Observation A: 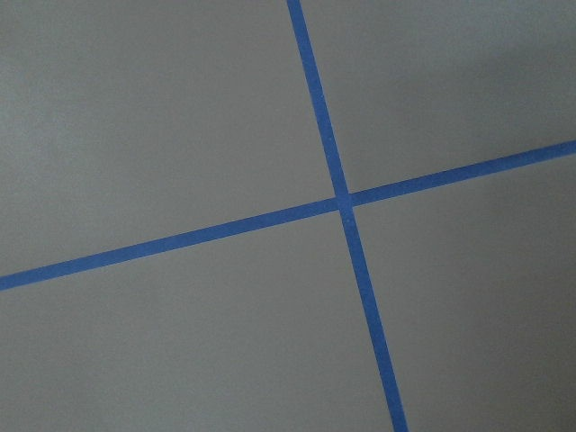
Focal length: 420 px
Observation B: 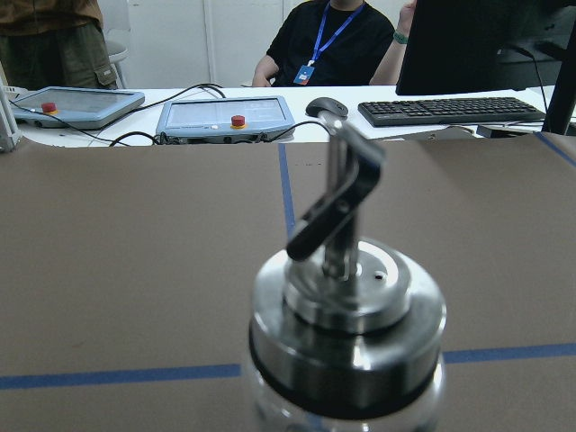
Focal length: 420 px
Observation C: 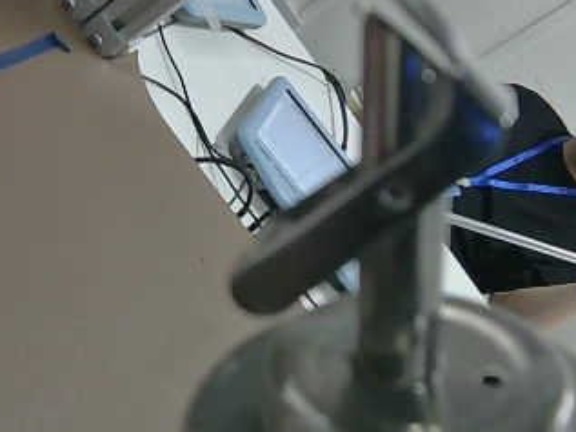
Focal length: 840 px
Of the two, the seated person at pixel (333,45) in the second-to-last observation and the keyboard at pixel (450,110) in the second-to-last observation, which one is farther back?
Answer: The seated person.
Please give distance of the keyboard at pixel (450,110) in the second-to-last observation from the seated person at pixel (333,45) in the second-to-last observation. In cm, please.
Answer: 74.8 centimeters.
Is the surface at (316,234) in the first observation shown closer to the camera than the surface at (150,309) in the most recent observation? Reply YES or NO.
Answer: YES.
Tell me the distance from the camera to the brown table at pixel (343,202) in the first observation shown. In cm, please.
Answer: 31.0 centimeters.
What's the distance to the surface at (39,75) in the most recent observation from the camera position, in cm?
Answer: 54.5 centimeters.
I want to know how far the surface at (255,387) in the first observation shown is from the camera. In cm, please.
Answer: 30.3 centimeters.
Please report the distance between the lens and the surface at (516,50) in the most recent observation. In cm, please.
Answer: 244.3 centimeters.
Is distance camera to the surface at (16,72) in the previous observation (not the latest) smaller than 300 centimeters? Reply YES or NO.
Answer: YES.
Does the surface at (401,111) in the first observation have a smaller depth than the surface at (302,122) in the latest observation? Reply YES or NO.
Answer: YES.
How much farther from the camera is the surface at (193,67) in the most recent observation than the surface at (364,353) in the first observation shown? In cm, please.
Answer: 65.8 centimeters.
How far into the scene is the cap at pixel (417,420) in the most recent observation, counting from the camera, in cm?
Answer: 15.6 centimeters.
